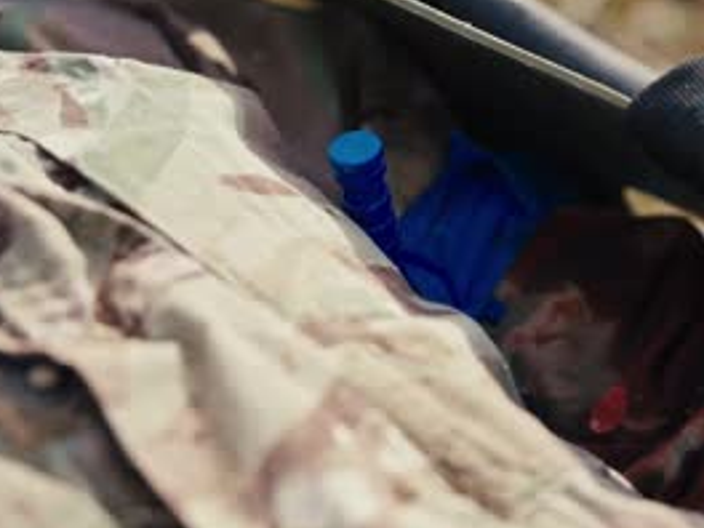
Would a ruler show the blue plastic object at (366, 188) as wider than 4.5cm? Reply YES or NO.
NO.
